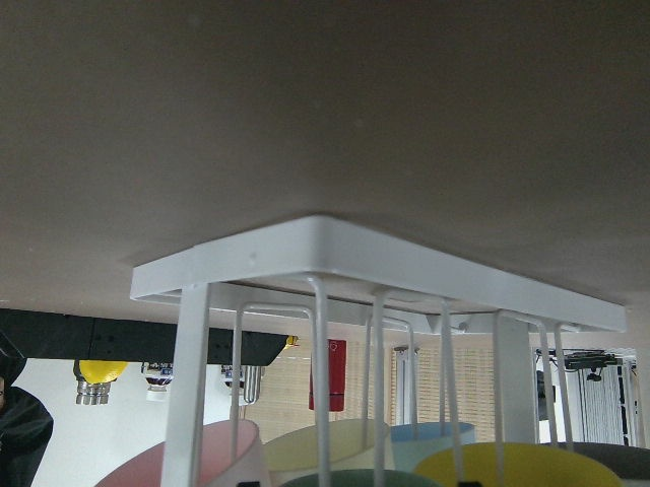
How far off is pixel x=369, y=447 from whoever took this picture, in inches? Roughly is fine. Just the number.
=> 9
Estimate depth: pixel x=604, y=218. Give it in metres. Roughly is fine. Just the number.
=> 0.11
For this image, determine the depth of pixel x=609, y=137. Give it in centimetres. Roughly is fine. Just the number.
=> 8
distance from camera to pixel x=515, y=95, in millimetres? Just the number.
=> 65
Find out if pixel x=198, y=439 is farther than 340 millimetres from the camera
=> no
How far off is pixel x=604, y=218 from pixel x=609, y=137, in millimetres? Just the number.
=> 47
